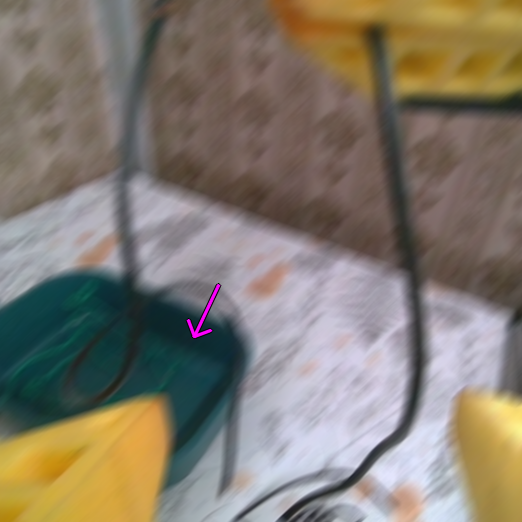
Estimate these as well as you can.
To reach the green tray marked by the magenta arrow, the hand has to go left.
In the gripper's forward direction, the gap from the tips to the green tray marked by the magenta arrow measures twenty-nine centimetres.
